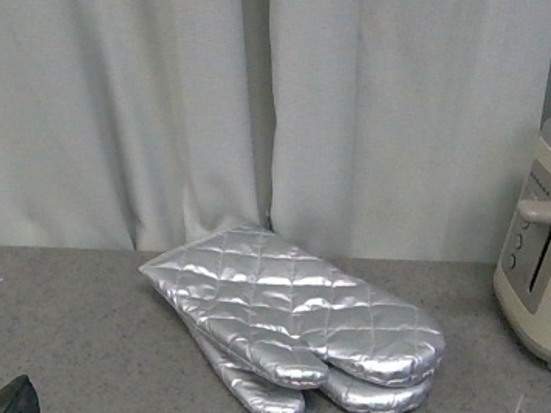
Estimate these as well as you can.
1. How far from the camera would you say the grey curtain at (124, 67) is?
59.5 cm
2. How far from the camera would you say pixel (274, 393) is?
46.4 cm
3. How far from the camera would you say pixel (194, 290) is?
55.7 cm
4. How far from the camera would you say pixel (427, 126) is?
62.9 cm
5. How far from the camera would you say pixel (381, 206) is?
67.4 cm
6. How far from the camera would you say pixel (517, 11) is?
57.5 cm
